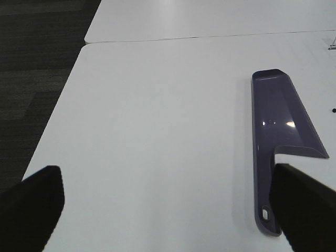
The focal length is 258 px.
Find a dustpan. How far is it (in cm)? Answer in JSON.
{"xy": [278, 121], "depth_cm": 47.0}
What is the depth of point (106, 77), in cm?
58.9
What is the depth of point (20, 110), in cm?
160.6
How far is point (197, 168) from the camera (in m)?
0.425
